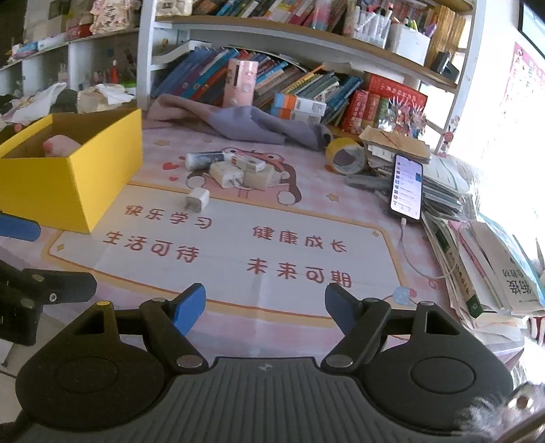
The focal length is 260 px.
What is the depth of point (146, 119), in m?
0.583
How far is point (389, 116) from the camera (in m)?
0.628
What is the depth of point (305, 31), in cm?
52.3
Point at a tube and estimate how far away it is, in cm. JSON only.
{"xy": [203, 160], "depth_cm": 45.2}
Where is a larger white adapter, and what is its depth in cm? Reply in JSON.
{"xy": [227, 174], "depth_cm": 41.9}
